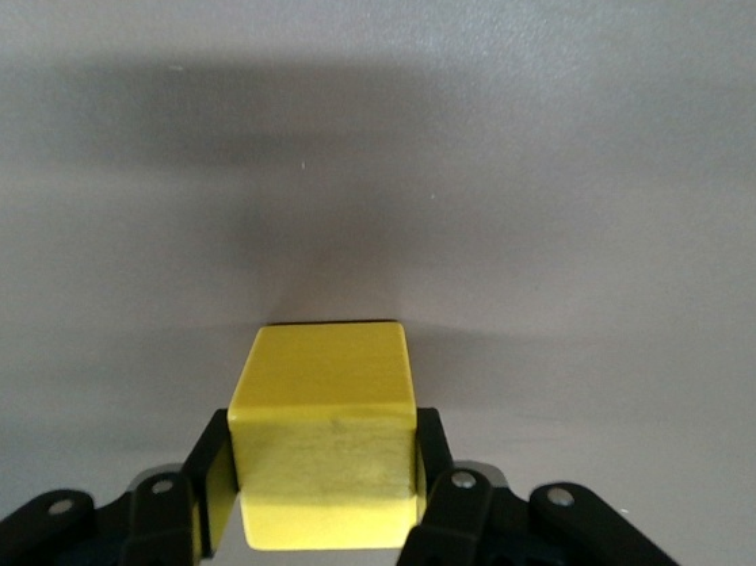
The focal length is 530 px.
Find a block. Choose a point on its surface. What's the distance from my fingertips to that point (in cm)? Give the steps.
Where the fingertips would meet: at (326, 433), depth ≈ 16.4 cm
Block: at (324, 451), depth ≈ 13.7 cm
Ahead = object depth − fingertip depth = 13.7 − 16.4 = -2.7 cm
Right of the fingertips ≈ 0.1 cm
Down from the fingertips ≈ -0.5 cm
Straight-line distance = √(ahead² + right² + down²) = √((-2.7)² + 0.1² + (-0.5)²) = 2.7 cm
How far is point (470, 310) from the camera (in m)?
0.177
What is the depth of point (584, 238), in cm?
16.8
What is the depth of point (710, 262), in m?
0.170
